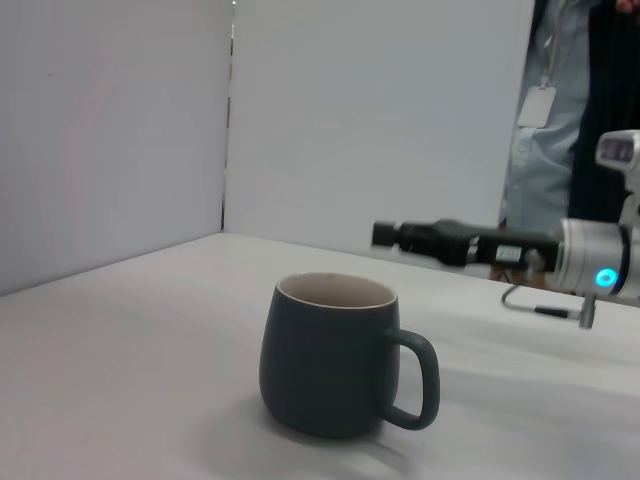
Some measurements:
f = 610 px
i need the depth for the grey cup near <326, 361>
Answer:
0.371 m.
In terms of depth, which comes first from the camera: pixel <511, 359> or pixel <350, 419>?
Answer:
Pixel <350, 419>.
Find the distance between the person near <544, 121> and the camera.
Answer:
1.395 m.
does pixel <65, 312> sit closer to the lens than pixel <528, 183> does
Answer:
Yep.
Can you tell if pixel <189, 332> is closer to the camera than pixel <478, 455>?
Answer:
Nope.
